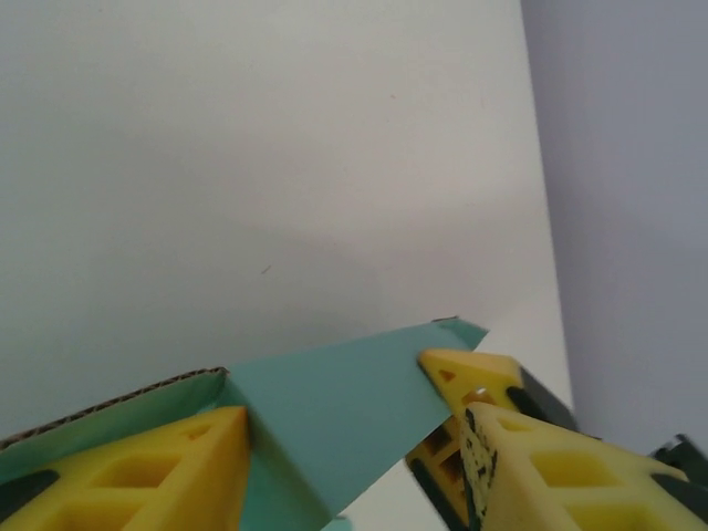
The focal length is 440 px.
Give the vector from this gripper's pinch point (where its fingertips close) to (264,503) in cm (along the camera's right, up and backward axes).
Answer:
(-2.0, -1.7, 0.0)

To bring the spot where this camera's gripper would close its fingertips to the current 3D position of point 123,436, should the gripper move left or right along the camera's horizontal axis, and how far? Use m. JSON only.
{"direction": "left", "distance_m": 0.044}

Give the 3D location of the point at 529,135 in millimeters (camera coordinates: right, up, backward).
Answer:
(229, 166, -552)

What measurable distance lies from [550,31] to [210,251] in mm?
598

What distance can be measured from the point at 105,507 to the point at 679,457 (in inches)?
7.66

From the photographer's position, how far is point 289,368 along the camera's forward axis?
115 millimetres

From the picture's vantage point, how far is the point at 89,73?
0.581 feet

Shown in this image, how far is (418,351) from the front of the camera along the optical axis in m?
0.19

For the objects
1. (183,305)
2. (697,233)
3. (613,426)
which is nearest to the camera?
(183,305)

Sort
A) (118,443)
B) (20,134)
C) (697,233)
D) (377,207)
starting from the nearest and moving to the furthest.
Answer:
(118,443) → (20,134) → (377,207) → (697,233)

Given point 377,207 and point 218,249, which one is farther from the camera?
point 377,207

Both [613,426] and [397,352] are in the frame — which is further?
[613,426]

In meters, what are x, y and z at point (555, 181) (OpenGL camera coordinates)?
(0.292, 0.119, -0.612)

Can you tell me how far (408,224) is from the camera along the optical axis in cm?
34.3

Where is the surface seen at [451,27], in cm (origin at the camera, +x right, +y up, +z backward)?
(9.8, 22.9, -41.4)

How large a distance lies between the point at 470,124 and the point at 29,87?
0.37 m

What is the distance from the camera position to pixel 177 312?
0.20 metres

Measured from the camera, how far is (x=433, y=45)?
38.5 cm

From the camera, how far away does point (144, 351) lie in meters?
0.19

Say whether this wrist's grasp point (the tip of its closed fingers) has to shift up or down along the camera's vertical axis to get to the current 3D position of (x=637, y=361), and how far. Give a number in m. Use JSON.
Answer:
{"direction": "down", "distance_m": 0.094}

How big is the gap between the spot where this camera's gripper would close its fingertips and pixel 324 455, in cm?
1.3

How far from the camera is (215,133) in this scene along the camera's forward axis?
0.22 m

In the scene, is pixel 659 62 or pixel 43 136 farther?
pixel 659 62

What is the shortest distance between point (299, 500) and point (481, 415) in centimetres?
4.2

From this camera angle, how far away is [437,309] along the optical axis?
0.37m

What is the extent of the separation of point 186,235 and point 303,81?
12.6cm

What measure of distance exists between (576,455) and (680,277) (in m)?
0.59
